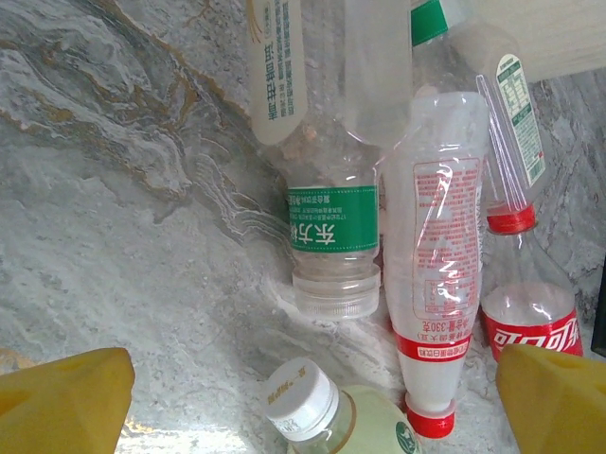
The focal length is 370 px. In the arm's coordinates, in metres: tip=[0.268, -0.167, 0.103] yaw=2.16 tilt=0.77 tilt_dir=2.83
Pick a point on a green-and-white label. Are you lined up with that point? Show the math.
Green-and-white label: pixel (333, 219)
Spot straight below the gripper: (190, 307)
Offset right in the picture ≈ 0.044 m
Offset up in the picture ≈ 0.038 m
Picture right, in the arm's axes = (cos(yaw), sin(yaw)) = (cos(2.16), sin(2.16)) = (-0.556, 0.831)
Picture up, in the arm's axes = (-sin(yaw), cos(yaw)) = (-0.831, -0.556)
Move = offset right × picture right + offset up × picture up = 0.044 × (-0.556, 0.831) + 0.038 × (-0.831, -0.556) = (-0.056, 0.015) m
New position = tip + move = (0.268, -0.167) + (-0.056, 0.015) = (0.212, -0.152) m
Distance to move = √((-0.056)² + 0.015²) = 0.058 m
Lined up (within 0.02 m)? 0.058 ≥ 0.02, so no
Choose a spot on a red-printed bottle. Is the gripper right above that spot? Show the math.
Red-printed bottle: pixel (526, 288)
Spot straight below the gripper: (190, 307)
Offset right in the picture ≈ 0.236 m
Offset up in the picture ≈ -0.011 m (measured parallel to the ground, though from here the point appears above the landing spot)
Picture right, in the arm's axes = (cos(yaw), sin(yaw)) = (cos(2.16), sin(2.16)) = (-0.556, 0.831)
Picture up, in the arm's axes = (-sin(yaw), cos(yaw)) = (-0.831, -0.556)
Move = offset right × picture right + offset up × picture up = 0.236 × (-0.556, 0.831) + (-0.011) × (-0.831, -0.556) = (-0.122, 0.202) m
New position = tip + move = (0.268, -0.167) + (-0.122, 0.202) = (0.146, 0.035) m
Distance to move = √((-0.122)² + 0.202²) = 0.236 m
Lined up (within 0.02 m)? 0.236 ≥ 0.02, so no
